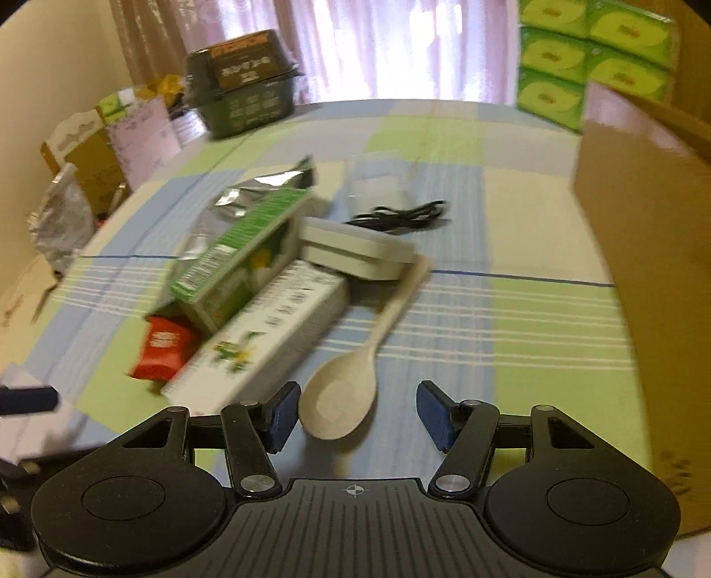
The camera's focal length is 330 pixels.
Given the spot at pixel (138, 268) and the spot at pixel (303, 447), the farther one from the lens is the spot at pixel (138, 268).
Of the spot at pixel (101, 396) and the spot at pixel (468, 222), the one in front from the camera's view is the spot at pixel (101, 396).
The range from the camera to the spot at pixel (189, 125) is 117.0 centimeters.
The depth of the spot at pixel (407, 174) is 33.0 centimeters.
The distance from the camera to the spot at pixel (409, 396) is 17.5 centimeters.
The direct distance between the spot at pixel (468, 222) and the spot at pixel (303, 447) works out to 21.8 centimeters.
